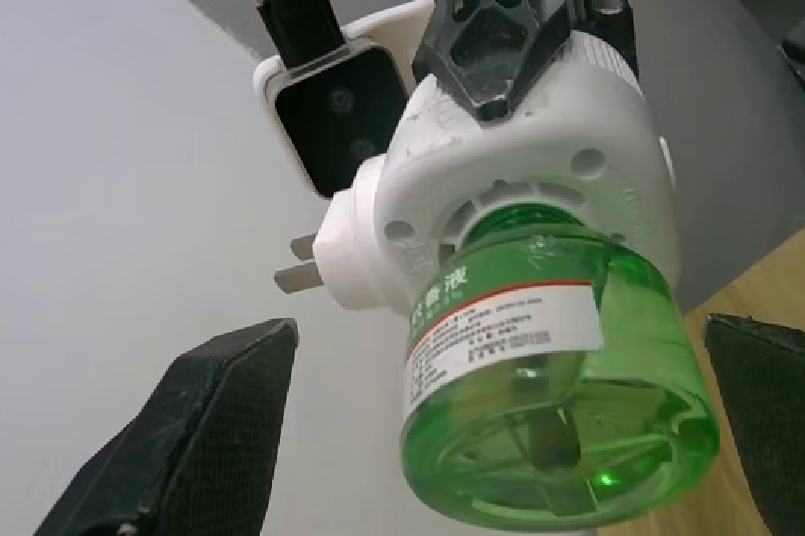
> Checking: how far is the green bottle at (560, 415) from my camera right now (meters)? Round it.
0.08 m
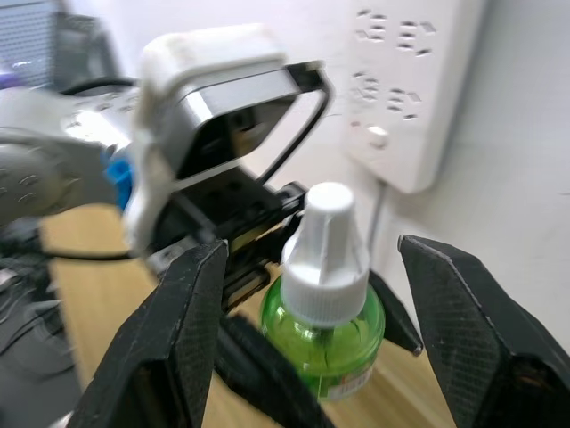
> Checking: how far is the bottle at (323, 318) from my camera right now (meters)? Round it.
0.12 m
